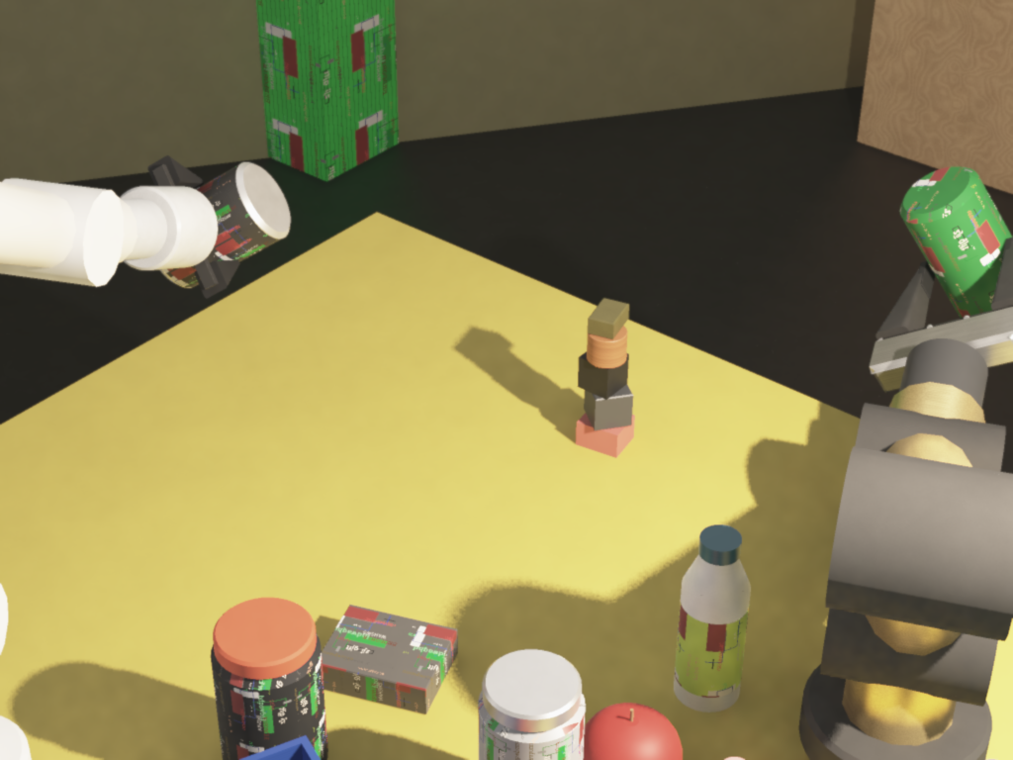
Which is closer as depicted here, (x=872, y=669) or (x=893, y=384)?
(x=872, y=669)

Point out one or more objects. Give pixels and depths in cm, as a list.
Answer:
- cylinder (607, 349): 154.4 cm
- jar (531, 709): 116.3 cm

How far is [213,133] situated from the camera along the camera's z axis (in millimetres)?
3697

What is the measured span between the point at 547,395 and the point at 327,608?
0.342 m

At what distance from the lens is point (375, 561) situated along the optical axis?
1.485 meters

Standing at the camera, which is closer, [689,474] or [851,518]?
[851,518]

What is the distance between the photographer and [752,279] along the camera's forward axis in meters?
3.379

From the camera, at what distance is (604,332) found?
1.540 meters

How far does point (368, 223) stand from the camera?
1936mm

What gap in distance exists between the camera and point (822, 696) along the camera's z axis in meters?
1.313

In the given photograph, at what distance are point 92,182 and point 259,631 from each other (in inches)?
102.01

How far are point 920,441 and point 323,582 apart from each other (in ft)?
1.578

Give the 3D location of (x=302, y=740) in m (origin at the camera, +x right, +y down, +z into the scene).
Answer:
(-0.134, 0.237, 1.199)

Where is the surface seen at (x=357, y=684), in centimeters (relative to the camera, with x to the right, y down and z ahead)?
(-11.0, 22.5, 134.8)

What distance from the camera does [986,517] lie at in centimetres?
109.0

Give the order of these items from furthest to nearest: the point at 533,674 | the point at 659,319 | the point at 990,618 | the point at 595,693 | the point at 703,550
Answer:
the point at 659,319 > the point at 595,693 > the point at 703,550 > the point at 533,674 > the point at 990,618

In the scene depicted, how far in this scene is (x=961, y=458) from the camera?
1.332m

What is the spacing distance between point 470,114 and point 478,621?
251.8 centimetres
